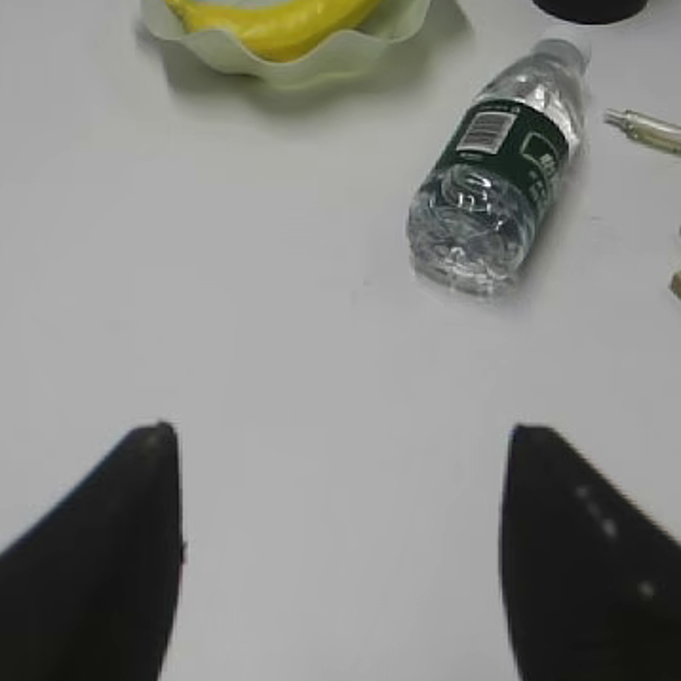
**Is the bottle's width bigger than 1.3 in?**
yes

